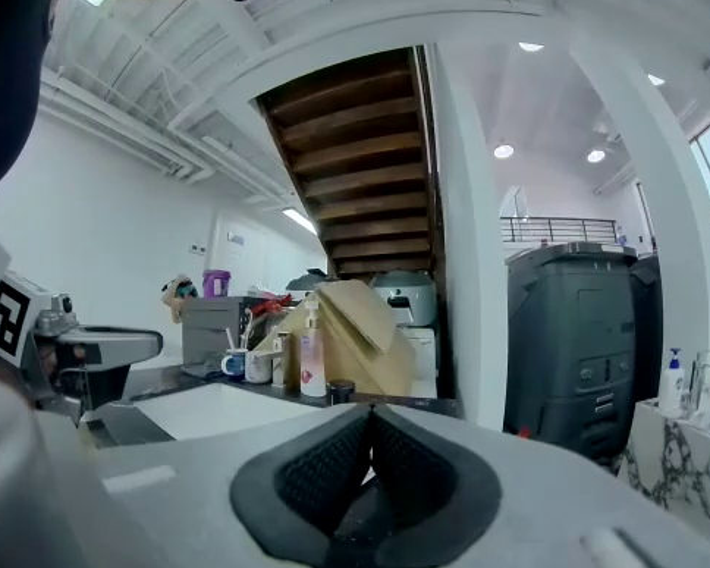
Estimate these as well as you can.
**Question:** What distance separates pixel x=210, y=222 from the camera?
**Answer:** It's 8.5 ft away.

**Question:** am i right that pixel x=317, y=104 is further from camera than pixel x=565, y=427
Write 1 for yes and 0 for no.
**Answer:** 1

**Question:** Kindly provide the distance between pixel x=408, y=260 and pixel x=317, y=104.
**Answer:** Estimated: 6.0 ft.

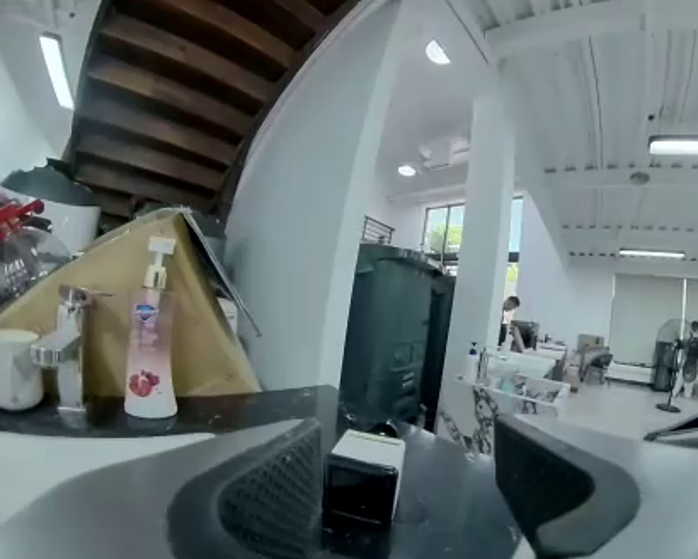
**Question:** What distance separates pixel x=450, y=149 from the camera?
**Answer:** It's 17.0 ft away.

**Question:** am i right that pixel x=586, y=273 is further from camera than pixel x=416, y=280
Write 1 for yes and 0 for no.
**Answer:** 1

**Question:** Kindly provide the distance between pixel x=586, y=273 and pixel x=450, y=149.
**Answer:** Estimated: 13.7 ft.

